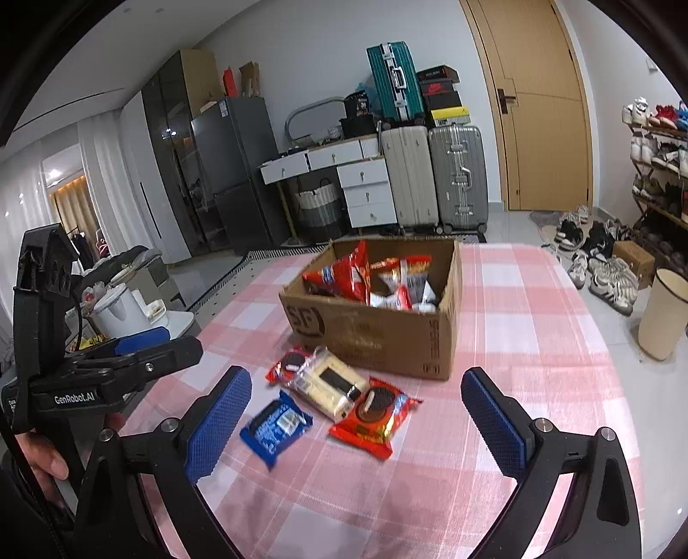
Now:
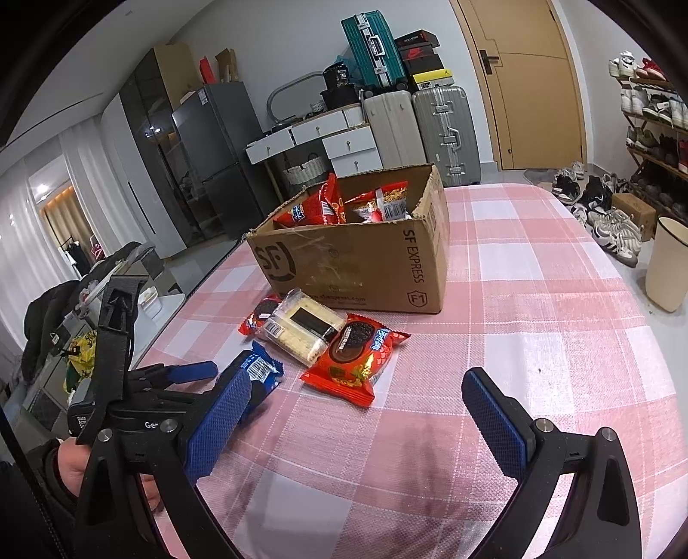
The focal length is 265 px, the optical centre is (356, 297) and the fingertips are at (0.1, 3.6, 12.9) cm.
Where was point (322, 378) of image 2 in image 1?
[348, 432]
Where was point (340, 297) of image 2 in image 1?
[362, 358]
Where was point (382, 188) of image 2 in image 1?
[407, 258]
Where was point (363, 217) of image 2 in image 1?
[388, 286]
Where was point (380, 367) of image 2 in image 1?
[398, 427]
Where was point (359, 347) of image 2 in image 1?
[382, 410]
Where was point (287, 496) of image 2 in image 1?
[314, 525]
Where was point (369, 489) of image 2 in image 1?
[383, 521]
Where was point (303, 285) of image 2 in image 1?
[329, 344]
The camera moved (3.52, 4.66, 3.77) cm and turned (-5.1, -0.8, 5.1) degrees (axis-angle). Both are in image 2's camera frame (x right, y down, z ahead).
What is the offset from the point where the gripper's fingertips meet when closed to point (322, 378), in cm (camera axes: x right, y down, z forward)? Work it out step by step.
In image 1: (348, 432)
Lens distortion: small
With the camera's turn undone = (348, 432) rotated by (5.1, 0.8, -5.1) degrees = (362, 404)
Shift in x = 362 − 322 = 40 px
Pixels from centre = 362 − 356 = 6 px
Depth = (focal length × move right − pixels from centre × move ahead) ÷ shift = (265 × 3.52 − 6 × 3.77) ÷ 40 = (932.8 − 22.62) ÷ 40 = 910.18 ÷ 40 = 22.8 cm
Right of the camera ≈ -3.0 cm
Down from the camera ≈ 7.3 cm
From the fingertips = (right, down, depth) − fingertips = (-3.0, 7.3, 22.8) − (0.1, 3.6, 12.9) = (-3.1, 3.7, 9.9) cm
Between the fingers? no
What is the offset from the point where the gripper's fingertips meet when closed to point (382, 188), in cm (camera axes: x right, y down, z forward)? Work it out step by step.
In image 1: (407, 258)
Lens distortion: too large to triangulate
Estimated depth ≈ 31.2 cm
Right of the camera ≈ 3.3 cm
Down from the camera ≈ -13.8 cm
From the fingertips = (right, down, depth) − fingertips = (3.3, -13.8, 31.2) − (0.1, 3.6, 12.9) = (3.2, -17.4, 18.3) cm
Between the fingers? no
